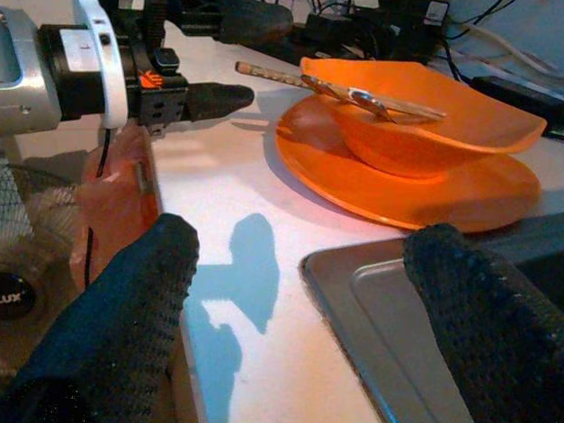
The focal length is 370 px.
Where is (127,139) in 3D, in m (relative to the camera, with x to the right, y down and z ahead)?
(-0.200, -0.093, 0.460)

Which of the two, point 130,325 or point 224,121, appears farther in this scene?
point 224,121

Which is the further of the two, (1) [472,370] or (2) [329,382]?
(2) [329,382]

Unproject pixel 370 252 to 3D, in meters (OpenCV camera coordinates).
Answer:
(0.055, 0.026, 0.224)

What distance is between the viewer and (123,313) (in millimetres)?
63

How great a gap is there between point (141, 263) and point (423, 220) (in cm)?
21.1

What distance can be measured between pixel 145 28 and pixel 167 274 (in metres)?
0.188

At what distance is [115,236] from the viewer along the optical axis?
17.18 inches

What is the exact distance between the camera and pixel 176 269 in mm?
87

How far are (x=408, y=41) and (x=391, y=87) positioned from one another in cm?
31.9

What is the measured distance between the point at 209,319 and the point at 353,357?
0.233 ft

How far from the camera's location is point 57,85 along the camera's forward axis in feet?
0.629

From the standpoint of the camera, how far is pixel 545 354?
0.187 feet

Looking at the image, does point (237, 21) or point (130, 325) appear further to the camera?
point (237, 21)

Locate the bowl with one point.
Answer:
(427, 132)

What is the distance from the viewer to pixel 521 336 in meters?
0.061

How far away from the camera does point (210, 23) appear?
0.220 m

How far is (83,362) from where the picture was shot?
0.178 feet
